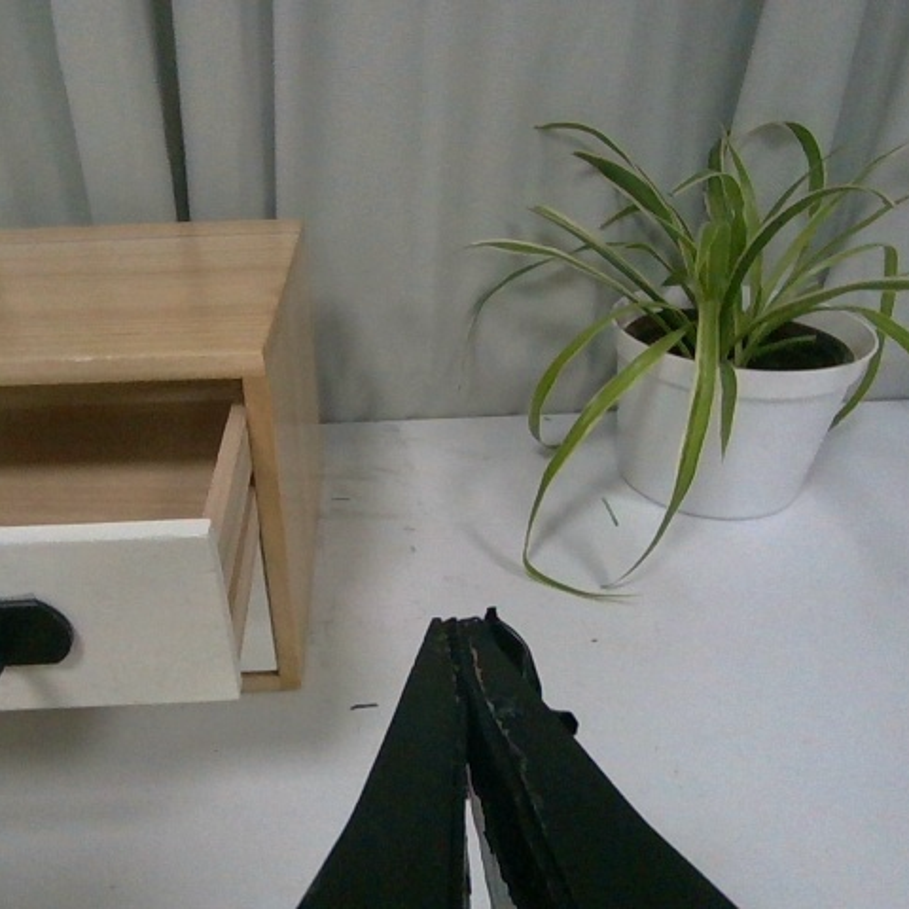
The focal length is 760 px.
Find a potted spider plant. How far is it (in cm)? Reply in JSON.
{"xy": [750, 355], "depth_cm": 58.0}
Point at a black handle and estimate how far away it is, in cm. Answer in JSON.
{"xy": [14, 633], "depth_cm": 25.5}
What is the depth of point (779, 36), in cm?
54.5
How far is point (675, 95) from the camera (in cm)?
58.7
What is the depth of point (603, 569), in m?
0.544
